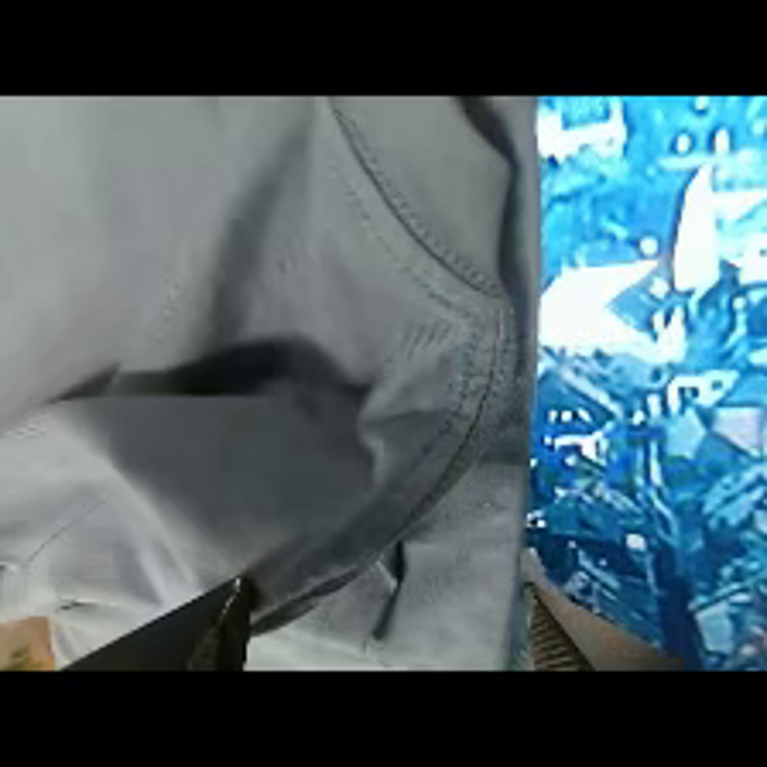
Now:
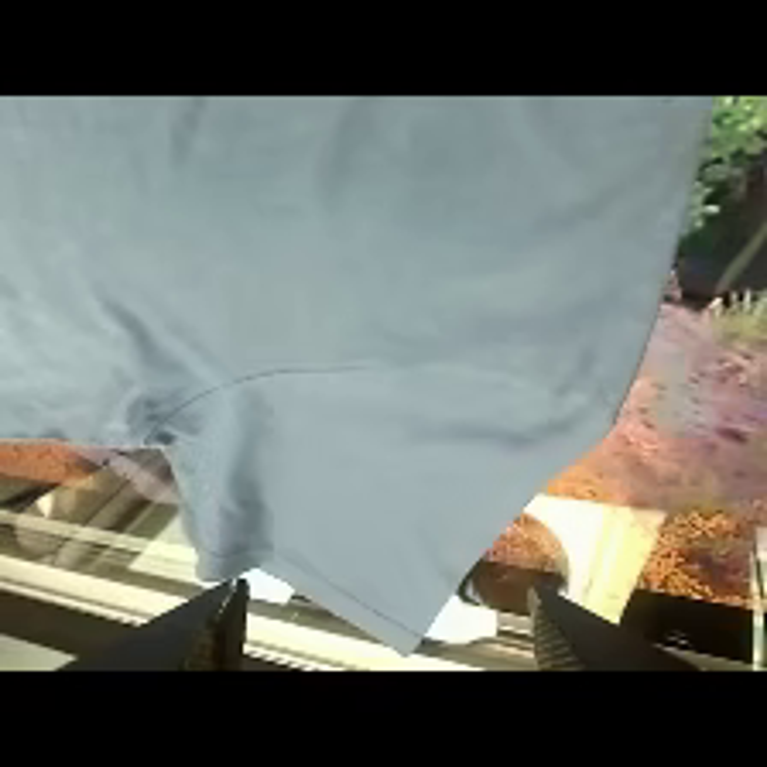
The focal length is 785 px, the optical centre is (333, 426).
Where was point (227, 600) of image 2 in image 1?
on the gripper
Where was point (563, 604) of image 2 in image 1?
on the gripper
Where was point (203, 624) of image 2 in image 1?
on the gripper
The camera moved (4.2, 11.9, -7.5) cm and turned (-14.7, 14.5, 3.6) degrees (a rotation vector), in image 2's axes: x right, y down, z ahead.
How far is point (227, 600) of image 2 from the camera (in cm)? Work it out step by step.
In image 1: it moves with the camera, so can't triangulate
Depth by eye ≈ 17.6 cm
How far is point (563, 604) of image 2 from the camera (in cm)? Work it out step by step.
In image 1: it moves with the camera, so can't triangulate
Depth by eye ≈ 17.4 cm
